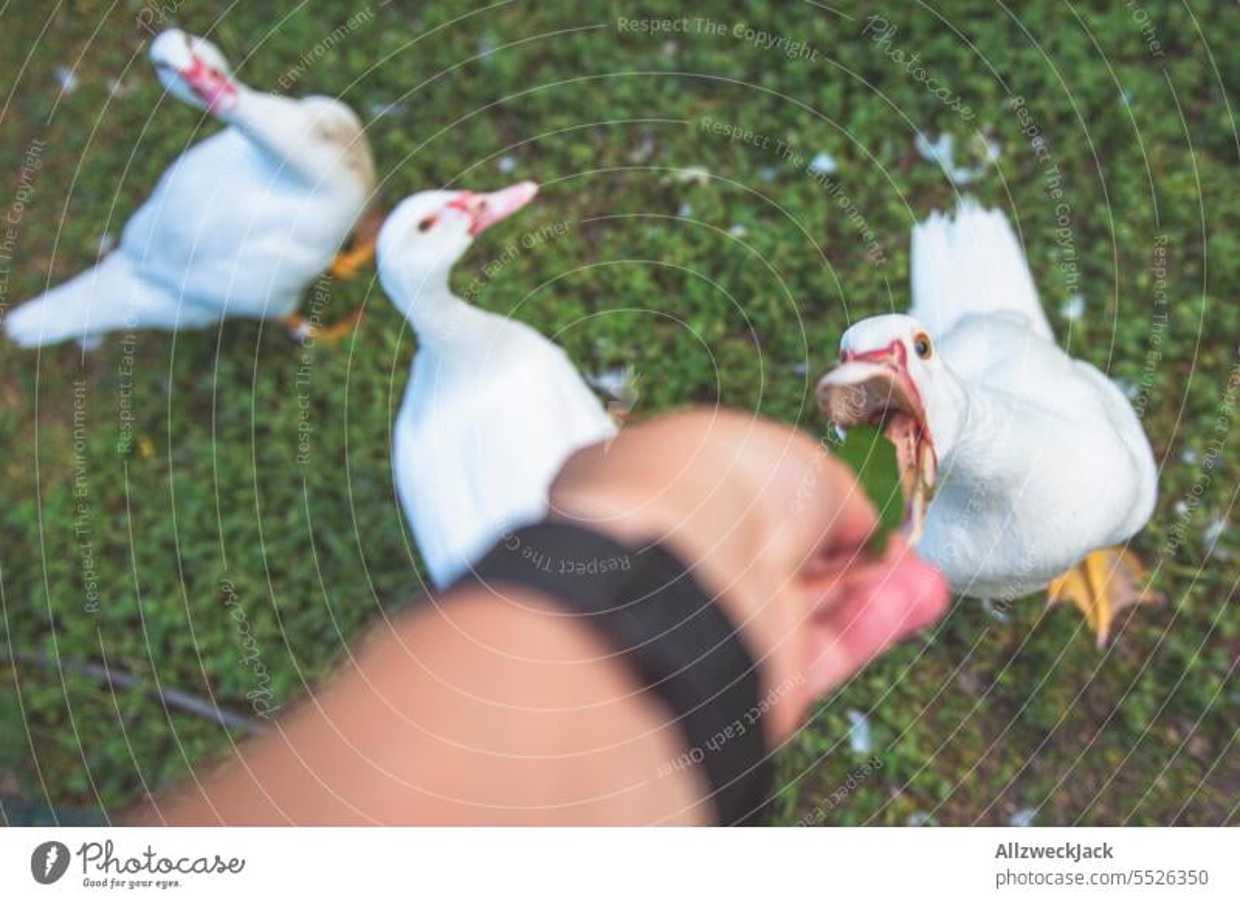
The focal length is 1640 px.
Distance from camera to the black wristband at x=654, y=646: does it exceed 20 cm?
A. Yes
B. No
A

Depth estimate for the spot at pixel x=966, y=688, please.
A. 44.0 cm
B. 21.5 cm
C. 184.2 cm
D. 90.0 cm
A

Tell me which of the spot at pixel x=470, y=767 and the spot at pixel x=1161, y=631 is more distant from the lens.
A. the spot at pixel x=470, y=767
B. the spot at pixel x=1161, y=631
B

